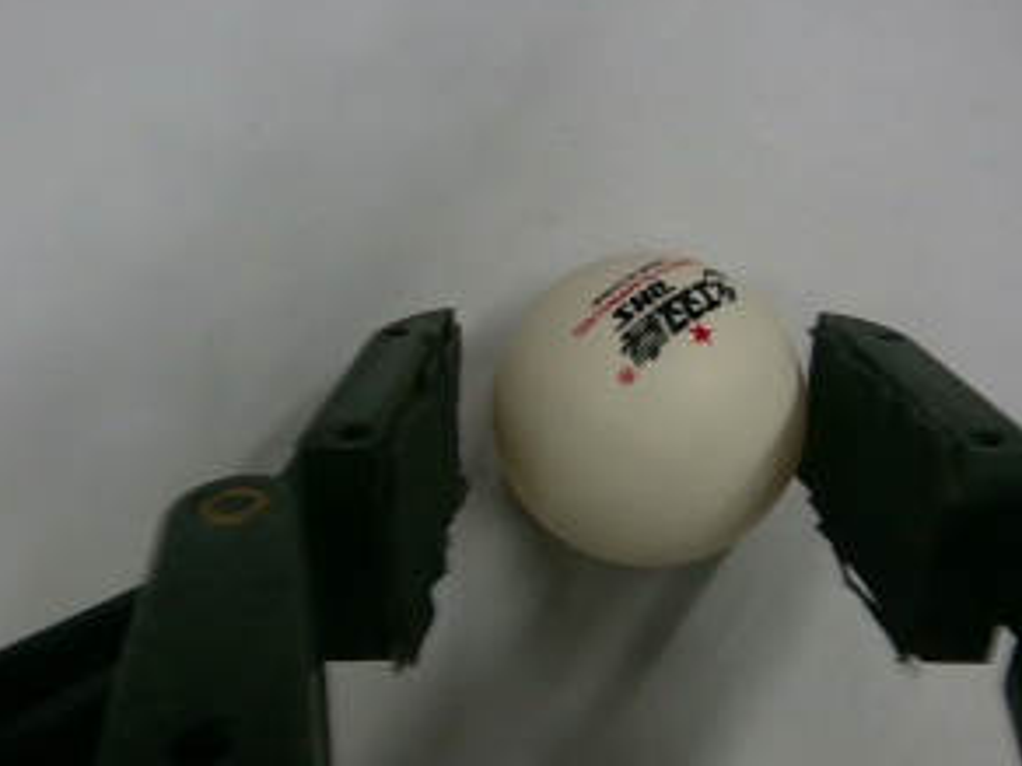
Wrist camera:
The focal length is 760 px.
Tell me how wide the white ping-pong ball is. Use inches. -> 1.3 in.
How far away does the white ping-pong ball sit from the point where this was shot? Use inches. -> 3.2 in.
